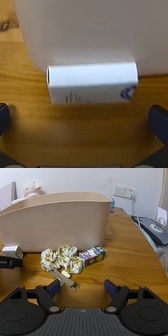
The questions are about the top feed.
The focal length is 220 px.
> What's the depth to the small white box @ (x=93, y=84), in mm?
roughly 140 millimetres
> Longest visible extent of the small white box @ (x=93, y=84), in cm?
roughly 5.9 centimetres
